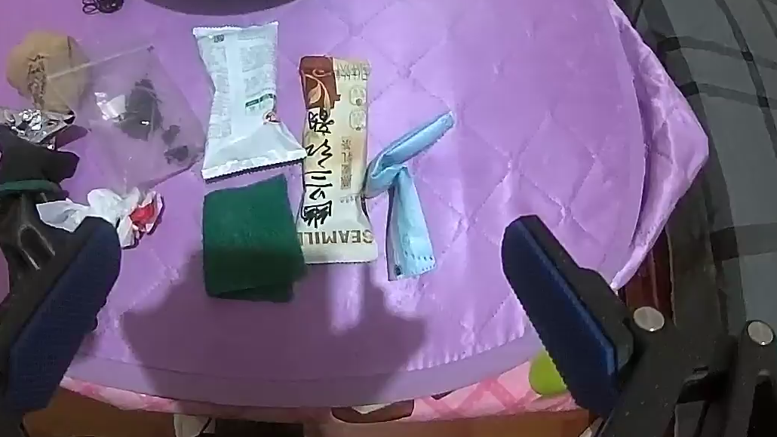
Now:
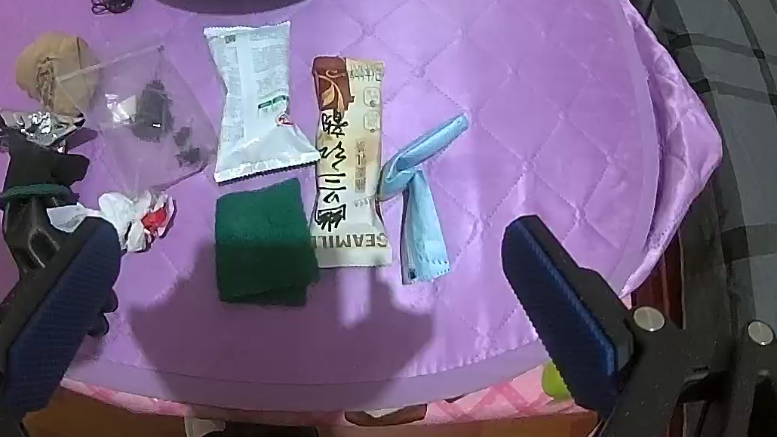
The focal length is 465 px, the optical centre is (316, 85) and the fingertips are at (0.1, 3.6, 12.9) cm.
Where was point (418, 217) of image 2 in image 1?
[403, 214]
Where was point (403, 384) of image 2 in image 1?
[391, 381]
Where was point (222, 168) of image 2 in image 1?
[210, 165]
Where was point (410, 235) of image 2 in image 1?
[396, 231]
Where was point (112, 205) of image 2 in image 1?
[101, 201]
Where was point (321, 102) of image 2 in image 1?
[308, 100]
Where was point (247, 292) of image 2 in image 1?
[234, 288]
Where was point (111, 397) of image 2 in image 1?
[99, 393]
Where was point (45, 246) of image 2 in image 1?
[35, 242]
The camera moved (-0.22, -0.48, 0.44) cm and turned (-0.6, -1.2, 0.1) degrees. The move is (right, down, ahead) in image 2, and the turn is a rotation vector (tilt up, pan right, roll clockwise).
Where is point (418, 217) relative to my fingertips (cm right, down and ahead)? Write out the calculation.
Same point in image 1: (403, 214)
Lens distortion: small
Corrected for the turn = (403, 214) rotated by (0.6, 1.2, -0.1) degrees = (413, 209)
Shift in y = 209 - 217 = -8 px, too small to triangulate
Depth ~ 28.2 cm
Right of the camera ~ 6.5 cm
Down from the camera ~ 8.4 cm
Offset = (right, down, depth) - fingertips = (6.5, 8.4, 28.2) - (0.1, 3.6, 12.9) = (6.4, 4.8, 15.3) cm
Would the fingertips close on that exact spot? no
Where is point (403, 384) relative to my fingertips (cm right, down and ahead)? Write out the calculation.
Same point in image 1: (391, 381)
Lens distortion: too large to triangulate
Depth ~ 25.4 cm
Right of the camera ~ 5.7 cm
Down from the camera ~ 19.5 cm
Offset = (right, down, depth) - fingertips = (5.7, 19.5, 25.4) - (0.1, 3.6, 12.9) = (5.6, 15.9, 12.5) cm
Would the fingertips close on that exact spot? no
